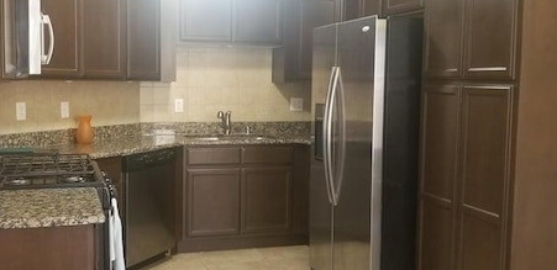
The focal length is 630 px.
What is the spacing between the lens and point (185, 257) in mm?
4728

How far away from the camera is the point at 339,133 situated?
373 cm

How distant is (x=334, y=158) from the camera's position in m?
3.79

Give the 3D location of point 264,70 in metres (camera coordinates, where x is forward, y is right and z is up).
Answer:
(5.47, -0.12, 0.56)

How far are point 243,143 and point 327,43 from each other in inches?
48.6

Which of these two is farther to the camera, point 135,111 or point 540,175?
point 135,111

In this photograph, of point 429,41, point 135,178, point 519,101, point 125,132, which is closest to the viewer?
point 519,101

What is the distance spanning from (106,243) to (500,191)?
66.9 inches

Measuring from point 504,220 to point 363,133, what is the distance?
958 millimetres

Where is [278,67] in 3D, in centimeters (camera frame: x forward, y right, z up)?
(532, 0, 58)

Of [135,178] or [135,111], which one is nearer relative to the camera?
[135,178]

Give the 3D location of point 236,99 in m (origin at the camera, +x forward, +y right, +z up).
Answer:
(5.42, -0.36, 0.31)

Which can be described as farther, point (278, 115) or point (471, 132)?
point (278, 115)

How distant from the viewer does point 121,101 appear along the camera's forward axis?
491cm

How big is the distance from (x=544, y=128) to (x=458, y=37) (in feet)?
1.98

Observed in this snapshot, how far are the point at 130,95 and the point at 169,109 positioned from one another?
373 mm

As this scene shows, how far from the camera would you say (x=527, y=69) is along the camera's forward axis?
8.82 ft

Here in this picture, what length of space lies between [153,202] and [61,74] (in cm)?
107

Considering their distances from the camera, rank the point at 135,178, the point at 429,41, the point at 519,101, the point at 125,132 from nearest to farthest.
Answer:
the point at 519,101
the point at 429,41
the point at 135,178
the point at 125,132

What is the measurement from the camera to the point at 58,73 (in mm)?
3980

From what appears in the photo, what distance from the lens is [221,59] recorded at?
5.33 meters

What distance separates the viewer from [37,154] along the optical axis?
3.48m

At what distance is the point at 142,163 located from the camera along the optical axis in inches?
165
